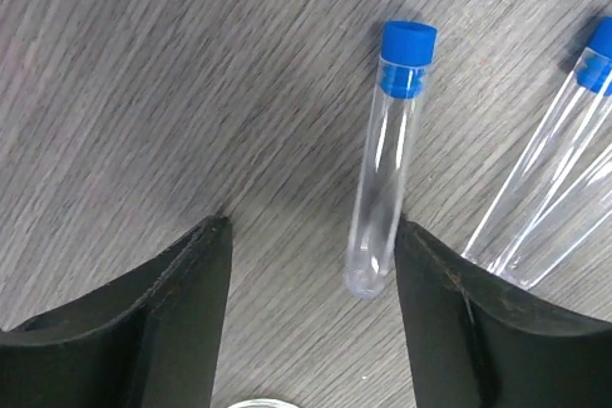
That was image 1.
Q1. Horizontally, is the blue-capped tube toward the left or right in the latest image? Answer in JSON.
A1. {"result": "right"}

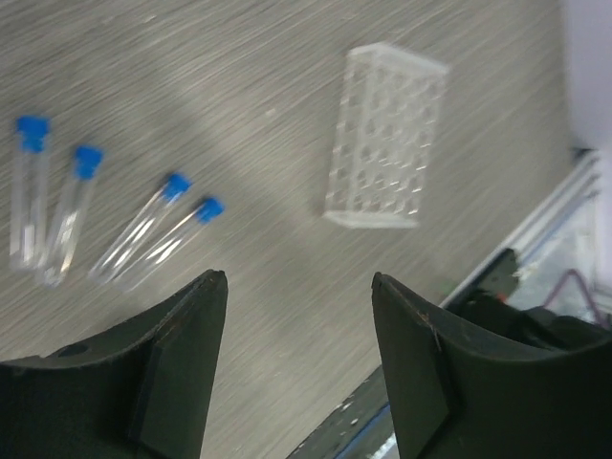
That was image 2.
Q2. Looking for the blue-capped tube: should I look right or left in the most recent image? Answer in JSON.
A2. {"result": "left"}

